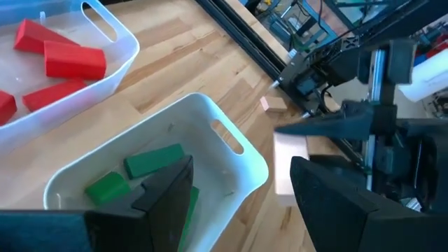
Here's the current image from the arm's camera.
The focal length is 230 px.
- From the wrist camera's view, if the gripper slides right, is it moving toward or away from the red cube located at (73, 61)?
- Away from.
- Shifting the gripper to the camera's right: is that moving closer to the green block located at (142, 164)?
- No.
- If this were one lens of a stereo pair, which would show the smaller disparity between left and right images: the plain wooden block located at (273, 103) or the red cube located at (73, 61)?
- The plain wooden block.
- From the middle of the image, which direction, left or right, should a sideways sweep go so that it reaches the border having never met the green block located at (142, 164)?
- Right.
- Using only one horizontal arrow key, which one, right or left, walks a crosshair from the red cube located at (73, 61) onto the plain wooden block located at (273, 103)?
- Right.
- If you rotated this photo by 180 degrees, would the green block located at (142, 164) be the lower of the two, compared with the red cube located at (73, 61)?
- No.
